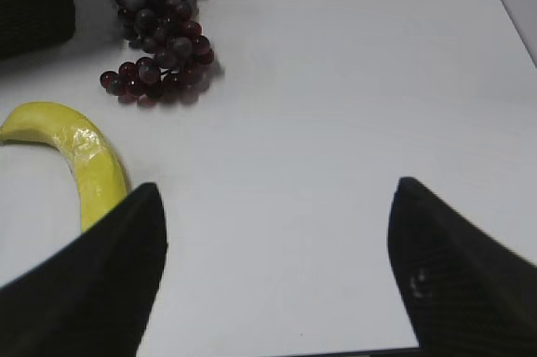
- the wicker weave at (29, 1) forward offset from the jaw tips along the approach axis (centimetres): 32.1
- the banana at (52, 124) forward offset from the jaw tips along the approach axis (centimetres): 24.7
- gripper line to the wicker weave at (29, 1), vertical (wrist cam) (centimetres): 0.3 up
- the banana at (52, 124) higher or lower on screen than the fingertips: higher
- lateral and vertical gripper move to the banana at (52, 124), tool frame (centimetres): 18.1 to the left, then 8.2 down
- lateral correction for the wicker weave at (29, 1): left
